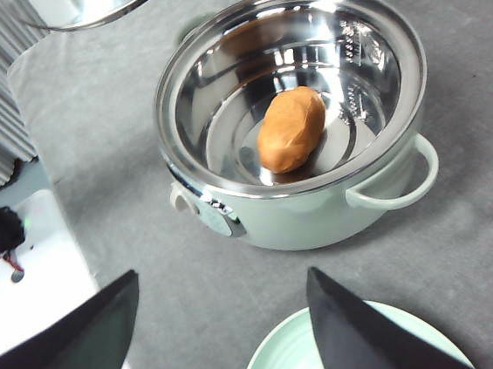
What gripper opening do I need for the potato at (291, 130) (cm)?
It's about 6.1 centimetres across.
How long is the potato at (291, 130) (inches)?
I'd put the potato at (291, 130) at 3.5 inches.
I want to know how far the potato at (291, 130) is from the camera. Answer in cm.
Approximately 36.6 centimetres.
